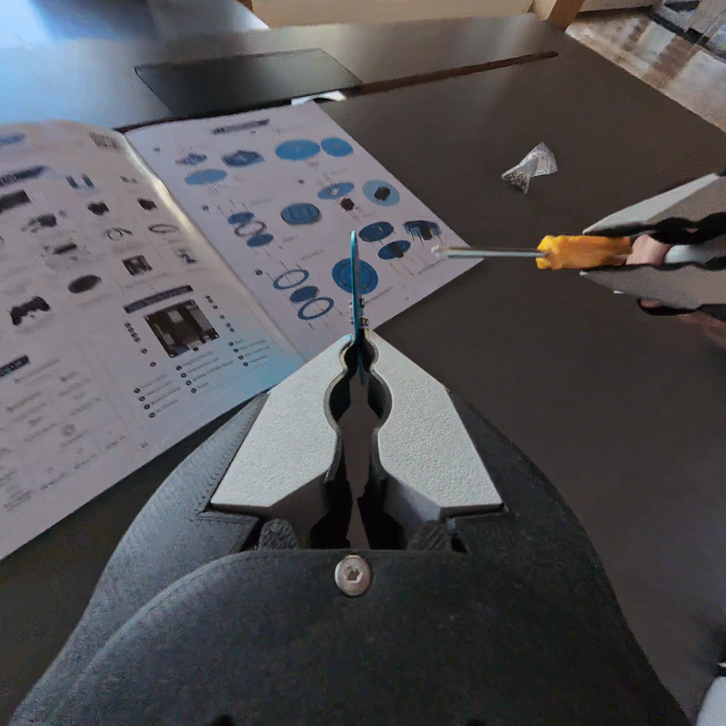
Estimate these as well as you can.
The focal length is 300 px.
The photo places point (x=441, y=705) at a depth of 3.8 cm.
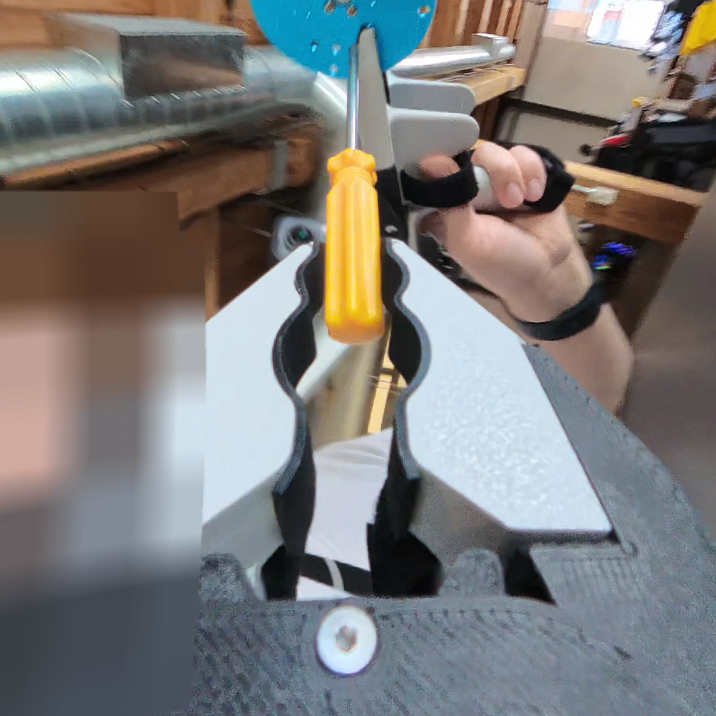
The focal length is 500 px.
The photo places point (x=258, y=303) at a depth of 10.5 cm.
